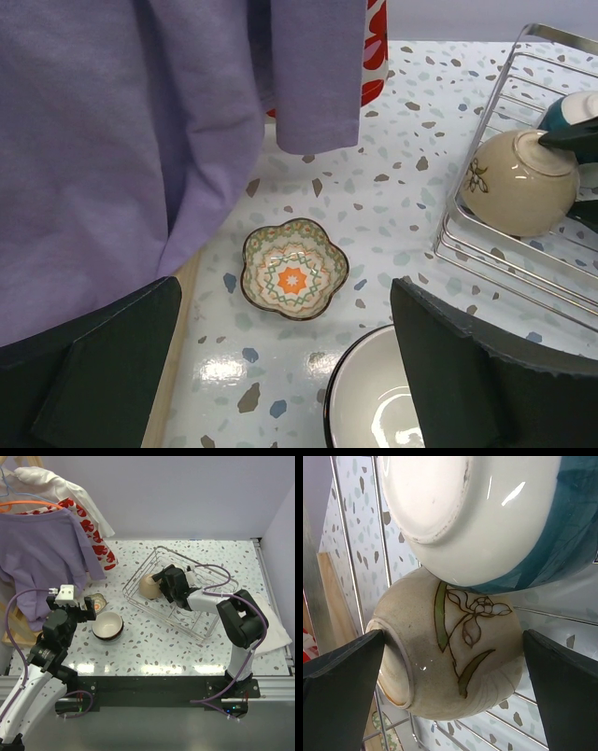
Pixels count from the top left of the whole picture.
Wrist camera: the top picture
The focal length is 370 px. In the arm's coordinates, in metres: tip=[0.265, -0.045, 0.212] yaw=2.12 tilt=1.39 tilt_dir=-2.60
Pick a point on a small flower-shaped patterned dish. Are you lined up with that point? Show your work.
Small flower-shaped patterned dish: at (295, 267)
Going straight down, the gripper lands at: (287, 373)
Offset right in the picture: about 0.006 m
Offset up in the picture: about 0.100 m
Picture right, in the arm's axes = (cos(yaw), sin(yaw)) = (cos(2.12), sin(2.12)) = (-0.522, 0.853)
Picture up, in the arm's axes = (-sin(yaw), cos(yaw)) = (-0.853, -0.522)
Move = offset right * picture right + offset up * picture up = 0.006 * (-0.522, 0.853) + 0.100 * (-0.853, -0.522) = (-0.088, -0.047) m
Target = tip + move = (0.265, -0.045) + (-0.088, -0.047) = (0.177, -0.092) m
Distance to move = sqrt((-0.088)^2 + (-0.047)^2) = 0.100 m
Lined up (within 0.02 m)? 0.100 >= 0.02, so no
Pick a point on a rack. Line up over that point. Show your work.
Rack: at (486, 252)
Going straight down, the gripper lands at: (287, 373)
Offset right in the picture: about 0.211 m
Offset up in the picture: about 0.122 m
Picture right, in the arm's axes = (cos(yaw), sin(yaw)) = (cos(2.12), sin(2.12)) = (-0.522, 0.853)
Picture up, in the arm's axes = (-sin(yaw), cos(yaw)) = (-0.853, -0.522)
Move = offset right * picture right + offset up * picture up = 0.211 * (-0.522, 0.853) + 0.122 * (-0.853, -0.522) = (-0.214, 0.116) m
Target = tip + move = (0.265, -0.045) + (-0.214, 0.116) = (0.051, 0.071) m
Distance to move = sqrt((-0.214)^2 + 0.116^2) = 0.243 m
Lined up to begin with (within 0.02 m)? 0.243 >= 0.02, so no
